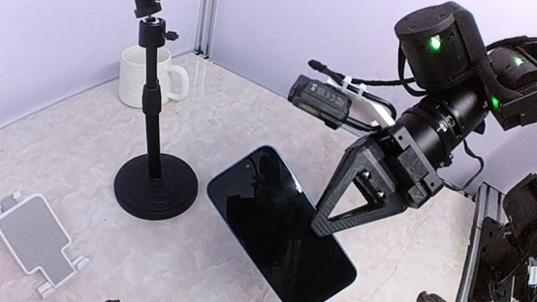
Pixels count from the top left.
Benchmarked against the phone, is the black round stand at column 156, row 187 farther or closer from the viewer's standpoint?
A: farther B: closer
A
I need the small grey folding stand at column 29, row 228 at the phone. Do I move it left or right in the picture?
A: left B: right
B
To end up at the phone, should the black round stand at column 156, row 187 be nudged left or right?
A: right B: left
A
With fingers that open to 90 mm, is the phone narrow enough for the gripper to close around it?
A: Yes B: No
A
